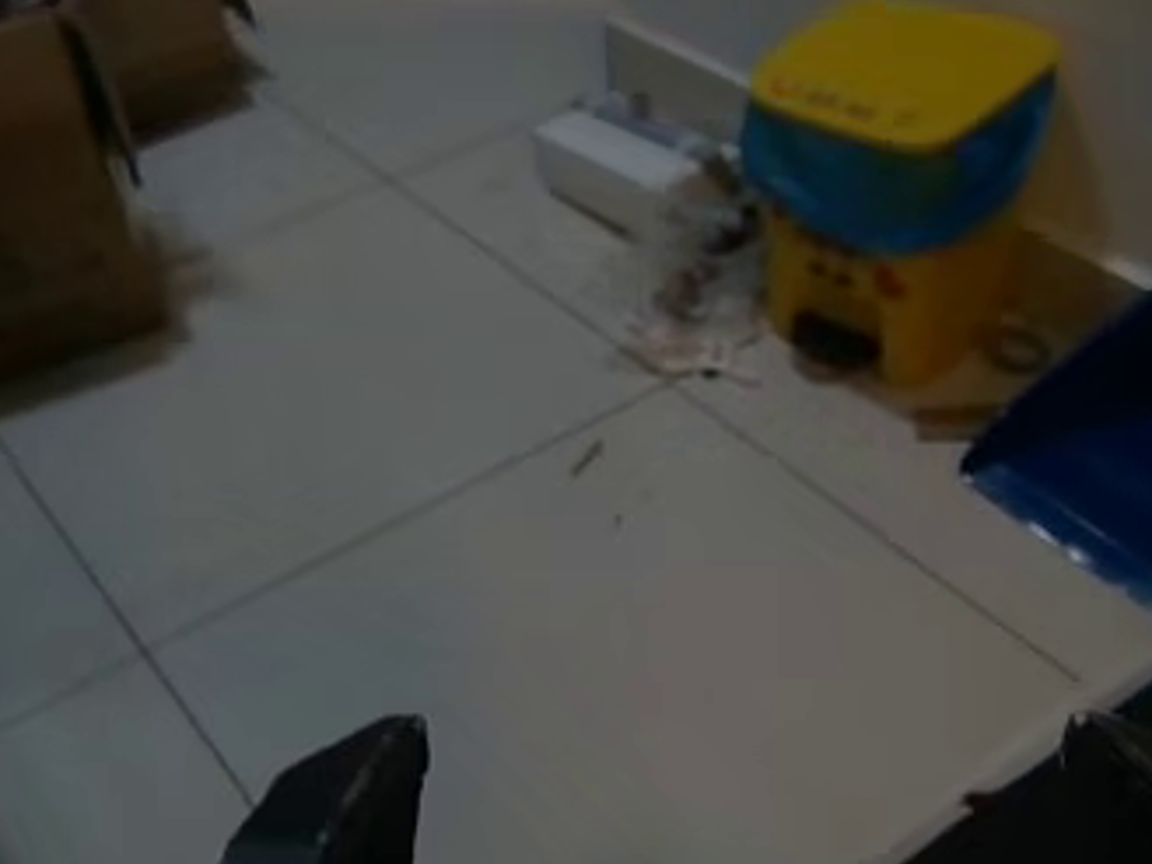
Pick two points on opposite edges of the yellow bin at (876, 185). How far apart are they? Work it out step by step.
Real size ≈ 24.7 cm
Endpoints: (742, 160), (1017, 213)
Size in the image = √((1017 − 742)² + (213 − 160)²) = 280 px
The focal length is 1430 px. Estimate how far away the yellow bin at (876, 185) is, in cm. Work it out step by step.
Depth = focal length × real size ÷ size in the image = 1430 × 24.7 ÷ 280 = 126.1 cm
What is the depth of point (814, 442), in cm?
131.1
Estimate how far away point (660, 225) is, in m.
1.500
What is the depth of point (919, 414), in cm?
133.2
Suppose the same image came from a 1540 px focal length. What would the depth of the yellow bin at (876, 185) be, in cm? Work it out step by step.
Depth = focal length × real size ÷ size in the image = 1540 × 24.7 ÷ 280 = 135.8 cm
